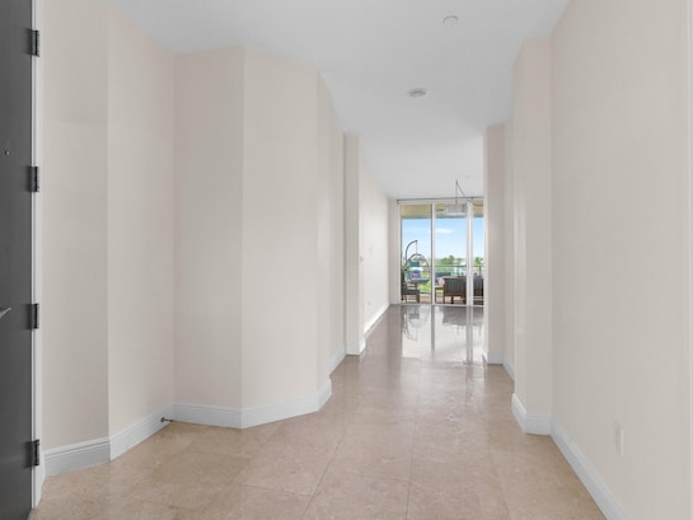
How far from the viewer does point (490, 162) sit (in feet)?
14.8

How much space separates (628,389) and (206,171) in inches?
112

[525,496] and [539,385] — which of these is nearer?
[525,496]

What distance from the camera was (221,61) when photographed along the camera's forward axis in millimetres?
2813

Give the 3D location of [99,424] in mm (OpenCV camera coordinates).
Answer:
(-1498, 995, 2308)

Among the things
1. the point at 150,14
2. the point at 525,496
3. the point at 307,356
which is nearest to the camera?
the point at 525,496

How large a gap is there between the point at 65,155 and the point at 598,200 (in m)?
2.93

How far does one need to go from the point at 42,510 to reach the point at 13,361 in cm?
85

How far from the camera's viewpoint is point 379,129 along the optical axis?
180 inches

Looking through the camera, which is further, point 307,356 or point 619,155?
point 307,356

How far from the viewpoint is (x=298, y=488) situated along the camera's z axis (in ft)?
6.76

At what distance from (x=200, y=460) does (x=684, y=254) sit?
2.61 m

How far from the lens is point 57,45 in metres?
2.17

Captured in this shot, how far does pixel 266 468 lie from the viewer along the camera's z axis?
2256 millimetres

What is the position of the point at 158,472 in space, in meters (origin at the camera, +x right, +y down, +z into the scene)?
(-1.09, 1.23, 2.21)

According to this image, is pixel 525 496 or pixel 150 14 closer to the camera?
pixel 525 496

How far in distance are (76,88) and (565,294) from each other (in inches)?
127

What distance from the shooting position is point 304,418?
2958 mm

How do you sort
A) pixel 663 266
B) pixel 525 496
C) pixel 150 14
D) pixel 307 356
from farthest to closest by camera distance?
pixel 307 356
pixel 150 14
pixel 525 496
pixel 663 266

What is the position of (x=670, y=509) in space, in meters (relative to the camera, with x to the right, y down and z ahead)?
(1.15, 0.89, 1.36)

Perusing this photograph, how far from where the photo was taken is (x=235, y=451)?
245 cm

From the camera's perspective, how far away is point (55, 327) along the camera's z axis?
217cm

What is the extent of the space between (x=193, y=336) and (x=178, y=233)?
0.79 meters
